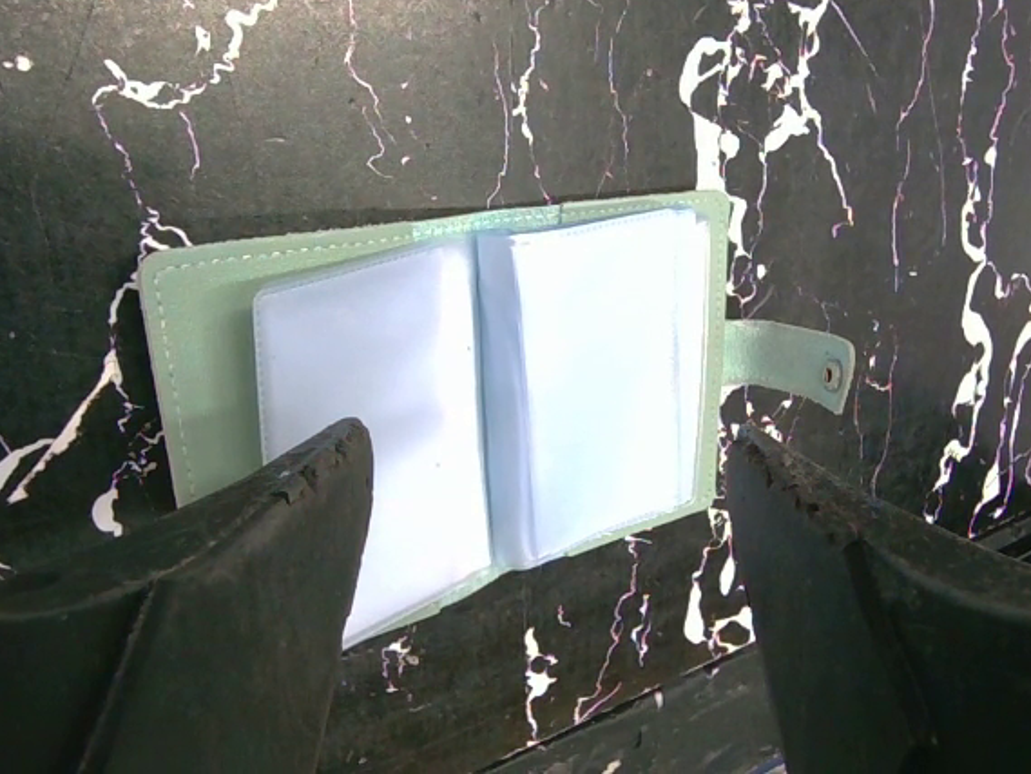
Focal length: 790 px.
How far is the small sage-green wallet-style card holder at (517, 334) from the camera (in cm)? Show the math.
True size: about 18.3 cm
Edge pixels: (171, 459), (852, 365)
Apparent size = sqrt((852 - 171)^2 + (459 - 365)^2) = 687 px
Depth = focal length * true size / apparent size = 790 * 18.3 / 687 = 21.0 cm
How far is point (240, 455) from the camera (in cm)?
17.9
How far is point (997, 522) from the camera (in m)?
0.38
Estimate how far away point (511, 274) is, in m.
0.19
